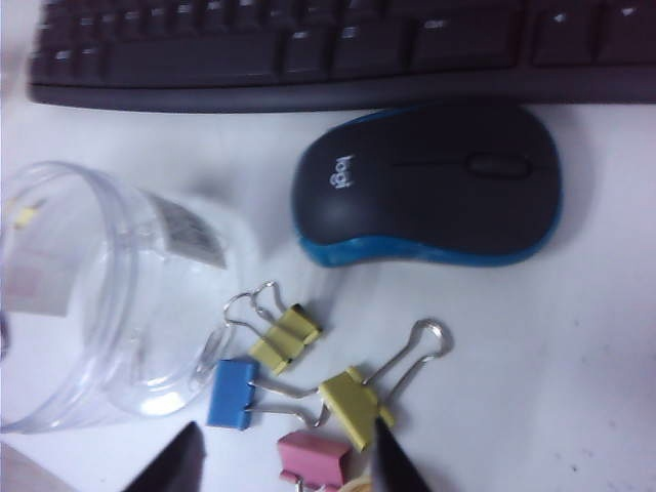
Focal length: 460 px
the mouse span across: 5.2 cm
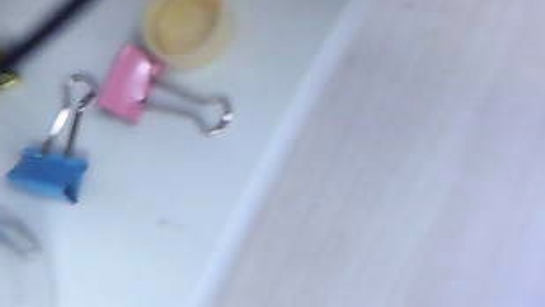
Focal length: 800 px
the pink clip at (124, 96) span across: 1.7 cm
